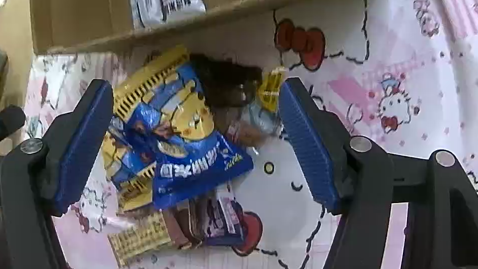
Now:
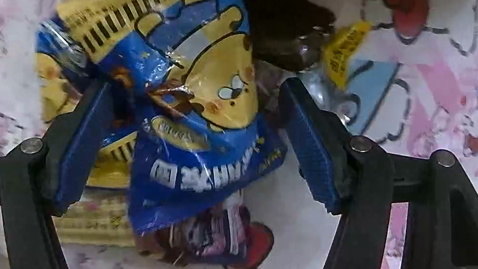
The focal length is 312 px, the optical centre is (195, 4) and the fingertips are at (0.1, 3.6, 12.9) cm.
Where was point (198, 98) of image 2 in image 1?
[178, 128]
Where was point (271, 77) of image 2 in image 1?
[228, 114]
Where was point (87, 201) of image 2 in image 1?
[138, 219]
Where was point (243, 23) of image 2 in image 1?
[197, 86]
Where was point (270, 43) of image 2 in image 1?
[223, 94]
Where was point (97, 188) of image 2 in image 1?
[141, 207]
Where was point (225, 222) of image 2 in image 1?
[219, 209]
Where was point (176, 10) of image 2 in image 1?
[161, 88]
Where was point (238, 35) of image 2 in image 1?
[195, 93]
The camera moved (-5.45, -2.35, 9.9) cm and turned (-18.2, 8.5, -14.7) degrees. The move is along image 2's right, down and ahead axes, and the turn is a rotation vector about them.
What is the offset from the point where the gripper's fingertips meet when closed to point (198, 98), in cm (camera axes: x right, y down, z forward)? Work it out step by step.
In image 1: (178, 128)
Lens distortion: too large to triangulate
Depth by eye ≈ 10.4 cm
Right of the camera ≈ 0.1 cm
Down from the camera ≈ 3.3 cm
Offset = (right, down, depth) - fingertips = (0.1, 3.3, 10.4) - (0.1, 3.6, 12.9) = (0.0, -0.3, -2.5) cm
Between the fingers? maybe
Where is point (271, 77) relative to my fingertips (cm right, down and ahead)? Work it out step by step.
In image 1: (228, 114)
Lens distortion: small
With the camera's turn undone = (228, 114) rotated by (18.2, -8.5, 14.7) degrees = (166, 10)
Parallax in x = 166 - 271 = -105 px
Pixels from centre = 166 - 195 = -29 px
Depth = (focal length * move right - pixels from centre * move ahead) / parallax = (312 * (-5.45) - (-29) * 9.9) / (-105) = (-1700.4 - (-287.1)) / (-105) = -1413.3 / (-105) = 13.5 cm
Right of the camera ≈ 3.4 cm
Down from the camera ≈ 3.3 cm
Offset = (right, down, depth) - fingertips = (3.4, 3.3, 13.5) - (0.1, 3.6, 12.9) = (3.3, -0.3, 0.6) cm
Between the fingers? maybe
